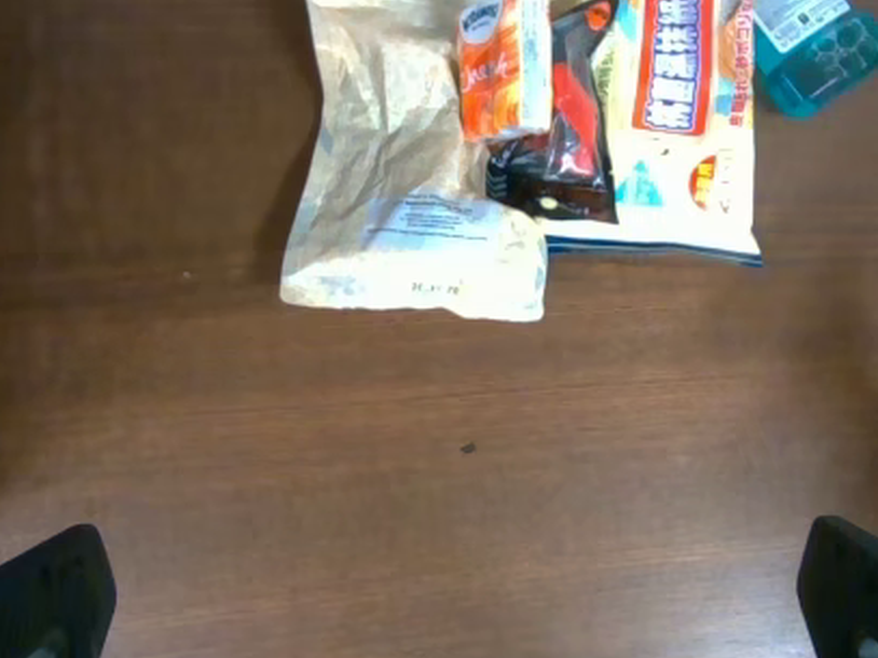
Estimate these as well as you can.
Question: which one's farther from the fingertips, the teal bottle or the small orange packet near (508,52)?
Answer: The teal bottle

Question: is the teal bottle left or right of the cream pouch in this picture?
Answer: Right

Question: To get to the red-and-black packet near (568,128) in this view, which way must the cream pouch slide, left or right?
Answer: Right

